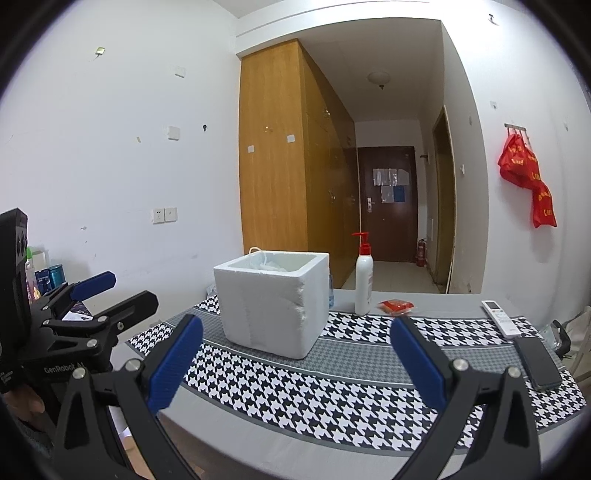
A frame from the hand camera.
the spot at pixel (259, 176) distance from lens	170.8 cm
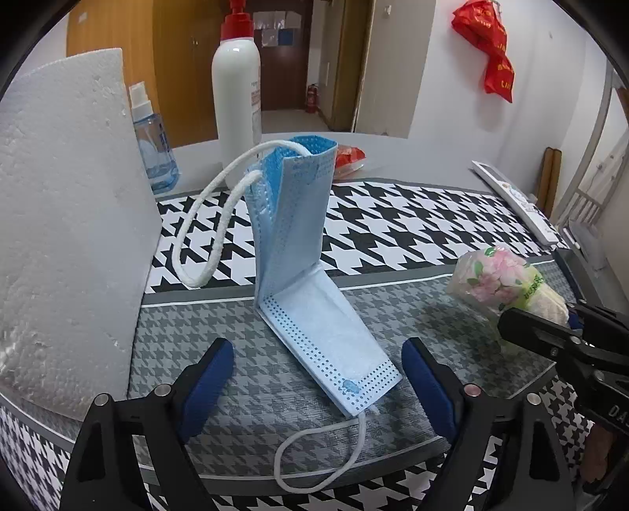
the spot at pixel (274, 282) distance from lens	12.4 cm
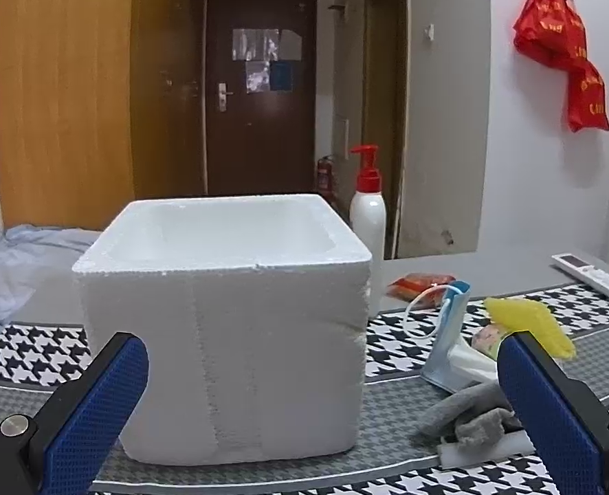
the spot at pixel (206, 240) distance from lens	38.1 cm
